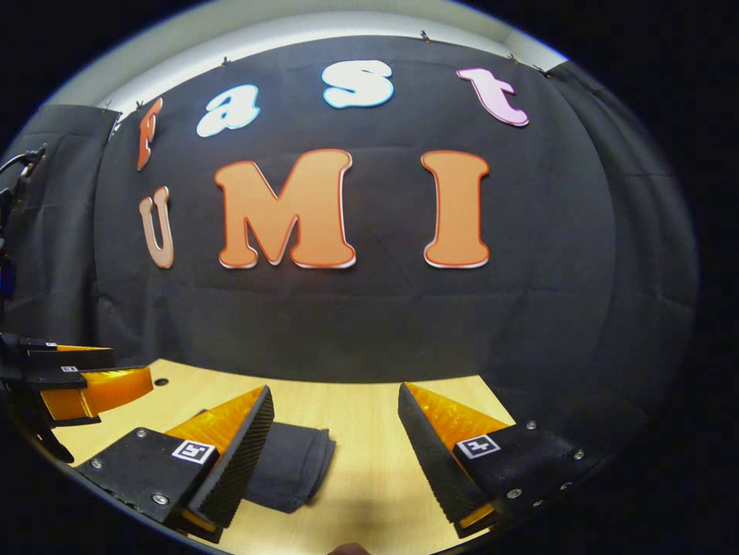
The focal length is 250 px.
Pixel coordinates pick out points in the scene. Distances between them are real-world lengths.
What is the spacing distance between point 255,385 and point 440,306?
0.557m

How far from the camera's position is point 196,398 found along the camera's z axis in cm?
47.8

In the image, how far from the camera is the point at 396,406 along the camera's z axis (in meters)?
0.524

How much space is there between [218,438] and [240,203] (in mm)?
575

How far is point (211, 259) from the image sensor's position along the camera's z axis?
0.556 meters

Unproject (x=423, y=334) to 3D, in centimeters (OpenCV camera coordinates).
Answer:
(13.5, 15.7, 58.7)

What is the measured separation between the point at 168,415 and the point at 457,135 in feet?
3.403

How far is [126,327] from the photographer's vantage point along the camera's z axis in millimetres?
588

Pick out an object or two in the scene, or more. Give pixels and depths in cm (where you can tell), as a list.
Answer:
- table (366, 401): 55.1 cm
- folded jeans (292, 462): 32.0 cm
- cable (10, 160)

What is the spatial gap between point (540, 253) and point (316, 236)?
0.550 metres

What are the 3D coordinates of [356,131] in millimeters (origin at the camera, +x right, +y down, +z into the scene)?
(-14, -368, 465)

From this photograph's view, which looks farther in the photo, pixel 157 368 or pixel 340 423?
pixel 157 368

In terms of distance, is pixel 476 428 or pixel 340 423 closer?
pixel 476 428

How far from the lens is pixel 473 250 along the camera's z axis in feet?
1.709

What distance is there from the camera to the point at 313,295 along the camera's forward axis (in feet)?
1.860

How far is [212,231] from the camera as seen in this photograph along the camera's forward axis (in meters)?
0.533

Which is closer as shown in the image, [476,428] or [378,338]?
[476,428]

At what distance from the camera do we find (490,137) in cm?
45.2
